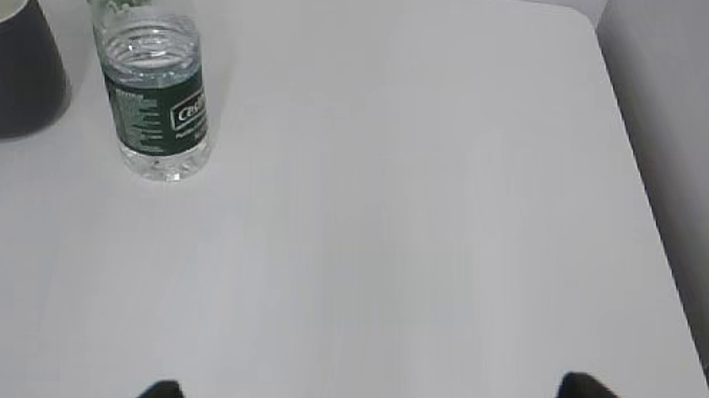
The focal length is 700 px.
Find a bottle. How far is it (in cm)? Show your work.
Pixel: (146, 36)
Endpoints: (105, 78), (201, 67)
Apparent size = sqrt((201 - 105)^2 + (78 - 67)^2) = 97 px
Physical size ≈ 5.5 cm
Depth = focal length * physical size / apparent size = 700 * 5.5 / 97 = 39.7 cm
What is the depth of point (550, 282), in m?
0.45
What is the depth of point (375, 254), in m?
0.45
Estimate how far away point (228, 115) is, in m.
0.52
